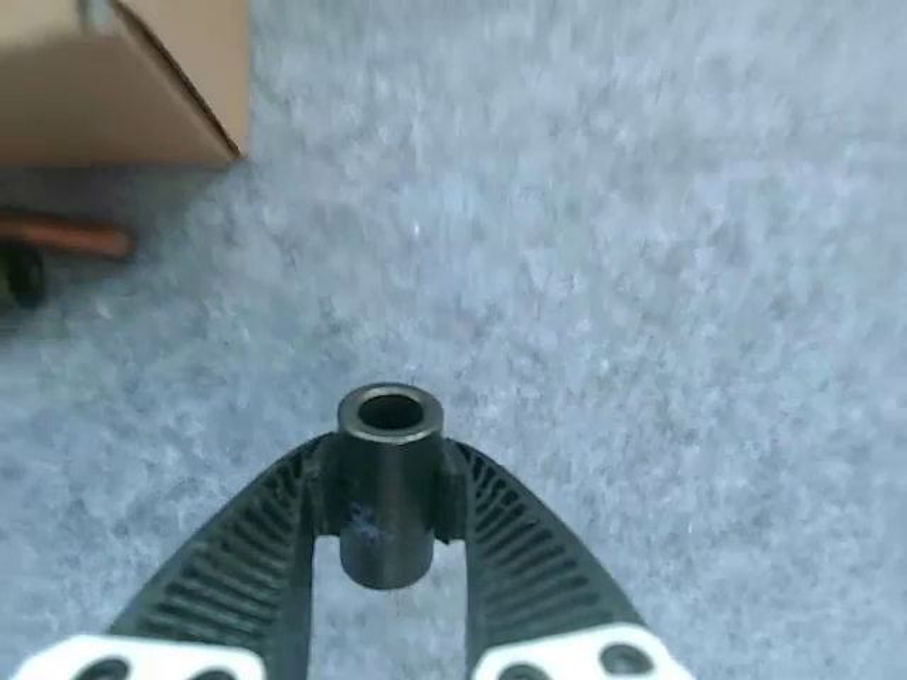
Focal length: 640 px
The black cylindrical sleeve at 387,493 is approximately 1.6 cm in width.
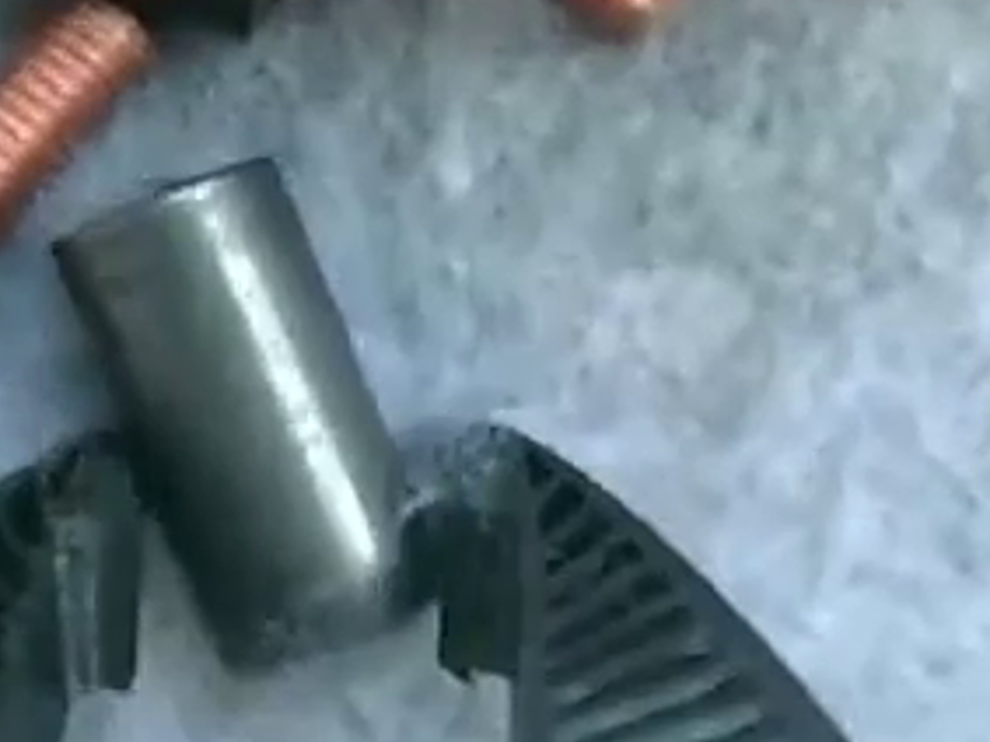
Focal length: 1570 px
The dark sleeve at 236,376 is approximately 1.7 cm in width.
